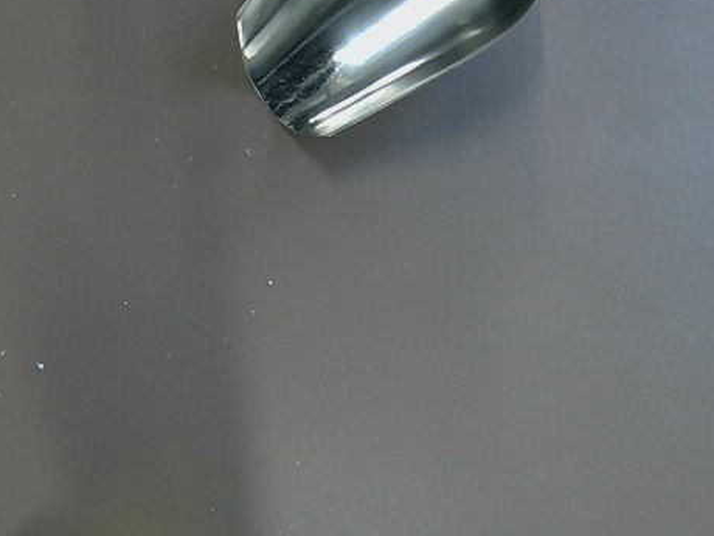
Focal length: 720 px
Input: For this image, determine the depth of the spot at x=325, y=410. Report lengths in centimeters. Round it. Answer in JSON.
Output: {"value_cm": 34}
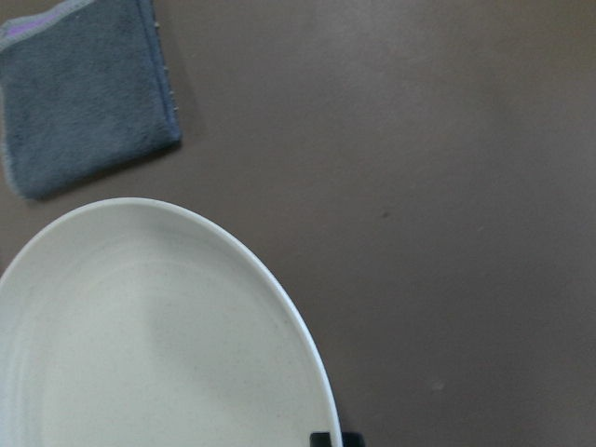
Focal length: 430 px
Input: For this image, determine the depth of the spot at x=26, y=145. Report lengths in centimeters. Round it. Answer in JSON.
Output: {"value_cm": 29}
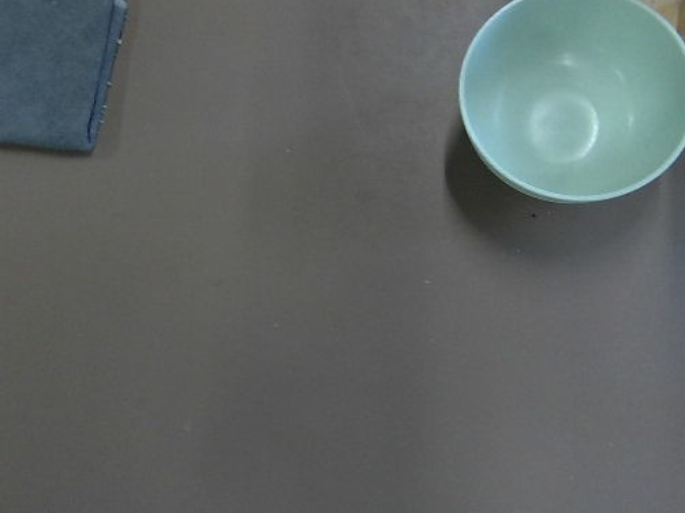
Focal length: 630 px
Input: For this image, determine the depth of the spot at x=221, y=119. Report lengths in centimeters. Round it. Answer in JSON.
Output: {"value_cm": 44}
